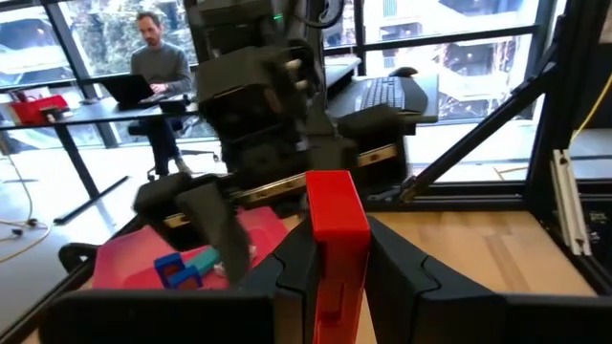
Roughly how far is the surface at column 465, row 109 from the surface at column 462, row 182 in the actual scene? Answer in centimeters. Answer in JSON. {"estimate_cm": 305.5}
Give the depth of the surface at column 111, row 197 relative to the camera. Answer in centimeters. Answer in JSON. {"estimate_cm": 268.2}
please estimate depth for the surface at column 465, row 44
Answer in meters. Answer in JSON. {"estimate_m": 2.985}
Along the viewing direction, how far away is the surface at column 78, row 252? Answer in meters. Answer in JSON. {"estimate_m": 0.520}
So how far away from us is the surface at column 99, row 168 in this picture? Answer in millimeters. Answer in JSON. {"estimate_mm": 3244}
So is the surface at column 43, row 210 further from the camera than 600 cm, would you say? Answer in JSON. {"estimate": false}
